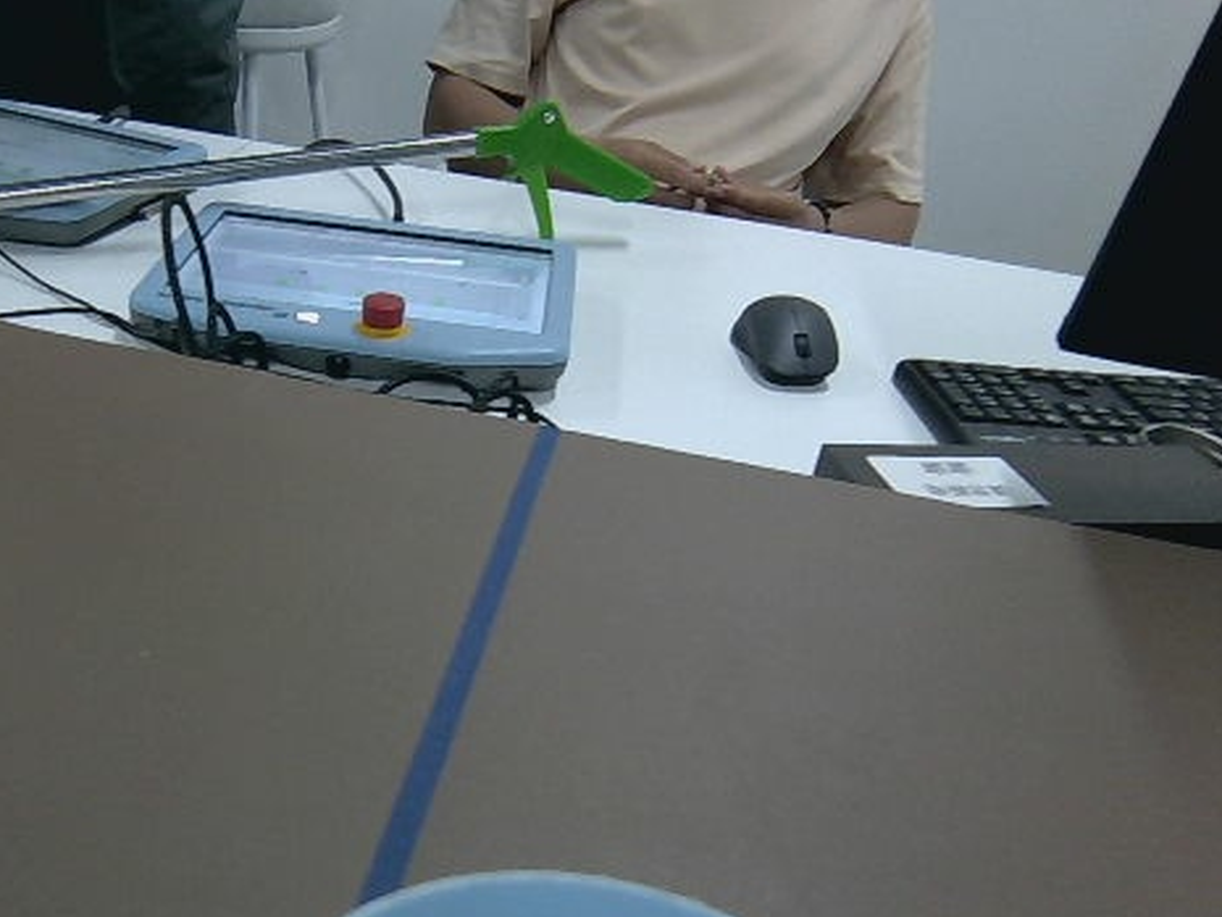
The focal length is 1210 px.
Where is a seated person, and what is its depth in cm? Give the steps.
Pixel: (697, 64)
Endpoints: (431, 82), (924, 100)
Size in the image = √((924 − 431)² + (100 − 82)²) = 493 px
Actual size ≈ 56.3 cm
Distance from the camera = focal length × actual size ÷ size in the image = 1210 × 56.3 ÷ 493 = 138.2 cm
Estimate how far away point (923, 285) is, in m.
1.056
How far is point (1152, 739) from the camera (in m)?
0.418
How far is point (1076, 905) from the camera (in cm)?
35.1
